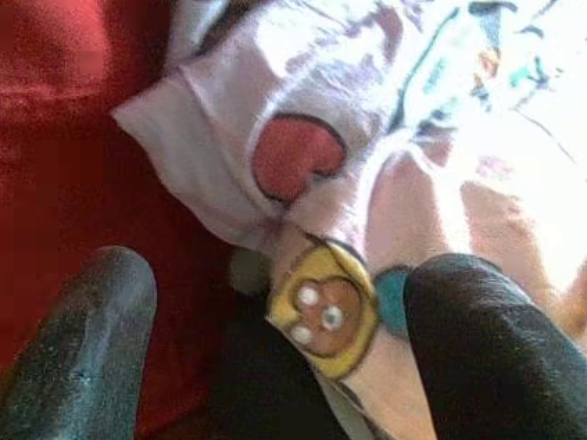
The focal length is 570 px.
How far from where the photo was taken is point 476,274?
92 millimetres

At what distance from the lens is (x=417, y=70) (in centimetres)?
35.9

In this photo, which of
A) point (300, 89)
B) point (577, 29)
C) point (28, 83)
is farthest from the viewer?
point (577, 29)

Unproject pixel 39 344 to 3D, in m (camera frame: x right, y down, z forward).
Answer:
(-0.032, 0.015, 0.066)

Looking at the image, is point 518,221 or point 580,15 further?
point 580,15

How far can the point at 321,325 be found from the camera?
33.2 cm

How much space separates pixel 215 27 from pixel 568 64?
11.39 inches

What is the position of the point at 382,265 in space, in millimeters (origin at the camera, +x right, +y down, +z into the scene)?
(52, 27, 339)

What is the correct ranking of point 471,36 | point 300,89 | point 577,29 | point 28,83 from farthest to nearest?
point 577,29
point 471,36
point 300,89
point 28,83

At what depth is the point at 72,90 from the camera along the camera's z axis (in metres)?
0.32

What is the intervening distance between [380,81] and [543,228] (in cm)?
12.6

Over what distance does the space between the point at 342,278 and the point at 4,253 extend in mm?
234

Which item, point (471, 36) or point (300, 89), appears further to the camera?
point (471, 36)

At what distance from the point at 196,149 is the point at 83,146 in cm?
7.5

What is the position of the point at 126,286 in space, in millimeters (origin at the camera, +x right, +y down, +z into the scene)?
(-26, 10, 85)

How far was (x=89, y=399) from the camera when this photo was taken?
6.1 centimetres

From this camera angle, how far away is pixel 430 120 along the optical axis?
37.1 cm

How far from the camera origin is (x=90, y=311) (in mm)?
73

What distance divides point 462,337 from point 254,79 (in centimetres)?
26.7

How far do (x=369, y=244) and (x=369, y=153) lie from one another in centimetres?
5.7

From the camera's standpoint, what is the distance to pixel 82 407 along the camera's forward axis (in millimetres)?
59

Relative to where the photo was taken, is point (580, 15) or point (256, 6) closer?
point (256, 6)

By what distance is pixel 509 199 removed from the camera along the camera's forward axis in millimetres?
346
